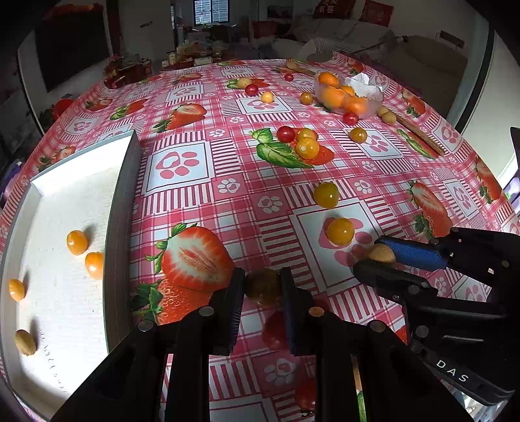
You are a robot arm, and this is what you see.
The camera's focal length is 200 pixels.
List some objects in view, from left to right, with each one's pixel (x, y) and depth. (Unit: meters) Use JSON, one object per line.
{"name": "red cherry tomato", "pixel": [251, 90], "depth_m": 0.282}
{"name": "red cherry tomato", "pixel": [273, 335], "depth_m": 0.103}
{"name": "red cherry tomato", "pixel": [285, 134], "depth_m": 0.202}
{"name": "orange fruit", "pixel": [328, 78], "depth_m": 0.256}
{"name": "red cherry tomato", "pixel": [350, 118], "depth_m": 0.241}

